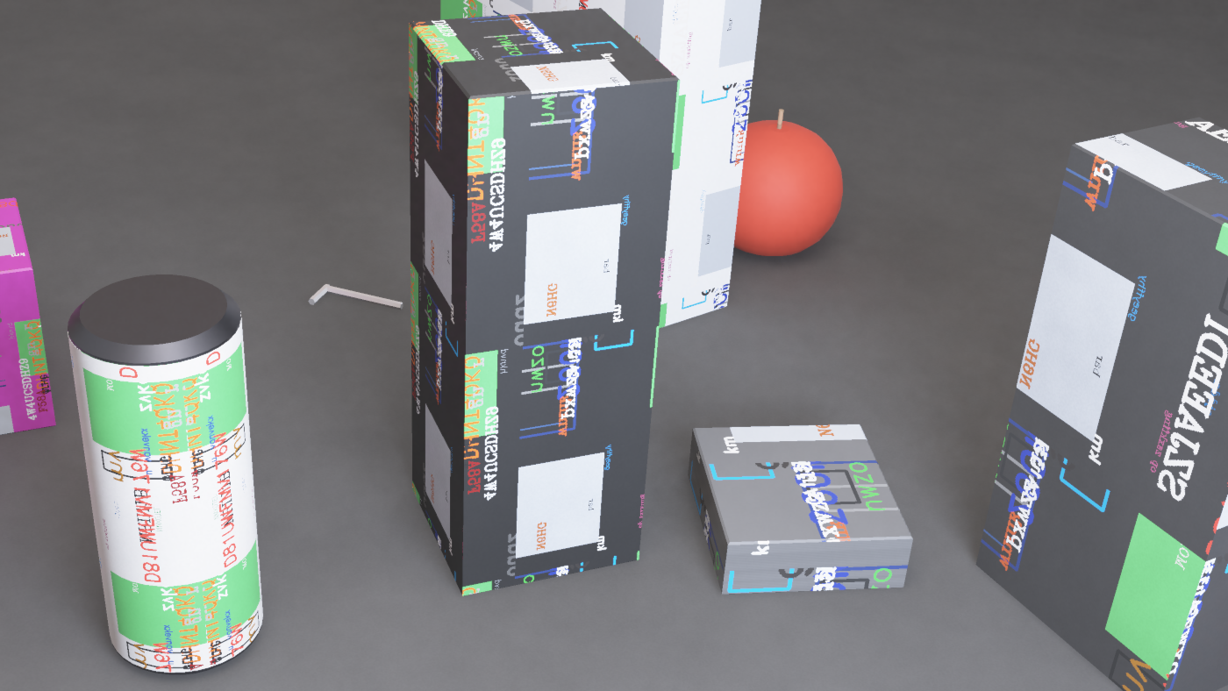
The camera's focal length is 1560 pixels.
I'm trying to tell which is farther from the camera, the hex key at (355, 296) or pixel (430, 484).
hex key at (355, 296)
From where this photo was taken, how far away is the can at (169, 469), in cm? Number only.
49.5
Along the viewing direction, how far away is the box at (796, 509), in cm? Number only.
60.5
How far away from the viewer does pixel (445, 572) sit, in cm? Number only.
60.0
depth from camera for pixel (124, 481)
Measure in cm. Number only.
49.7
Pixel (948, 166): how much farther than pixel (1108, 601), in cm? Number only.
39.8
